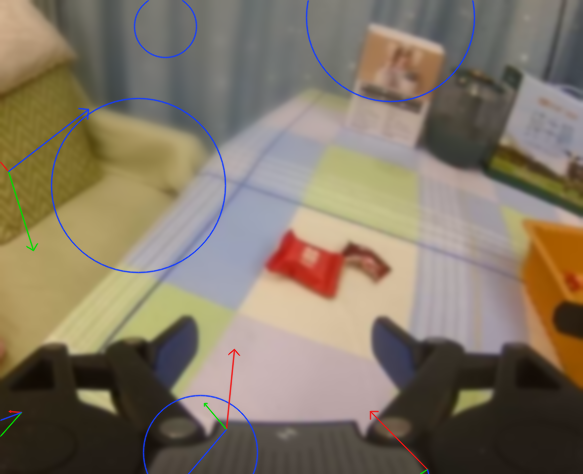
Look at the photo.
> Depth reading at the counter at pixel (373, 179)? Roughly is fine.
507 millimetres.
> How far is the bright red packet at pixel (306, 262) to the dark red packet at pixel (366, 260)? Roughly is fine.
68 millimetres.
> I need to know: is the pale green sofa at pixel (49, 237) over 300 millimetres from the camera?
Yes.
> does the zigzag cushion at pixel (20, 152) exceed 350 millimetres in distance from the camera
Yes.
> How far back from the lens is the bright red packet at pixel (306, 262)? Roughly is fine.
329 millimetres.
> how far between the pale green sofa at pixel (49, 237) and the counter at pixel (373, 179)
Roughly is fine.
750 millimetres.
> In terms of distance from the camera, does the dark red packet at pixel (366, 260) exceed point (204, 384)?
Yes.
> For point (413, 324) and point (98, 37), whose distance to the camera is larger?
Point (98, 37).
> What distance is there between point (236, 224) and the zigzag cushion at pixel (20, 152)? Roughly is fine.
697 millimetres.
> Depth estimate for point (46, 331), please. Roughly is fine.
575 millimetres.
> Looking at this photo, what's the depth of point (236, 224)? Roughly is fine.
388 millimetres.
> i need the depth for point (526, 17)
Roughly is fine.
512 millimetres.
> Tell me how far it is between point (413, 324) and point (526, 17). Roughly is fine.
644 millimetres.
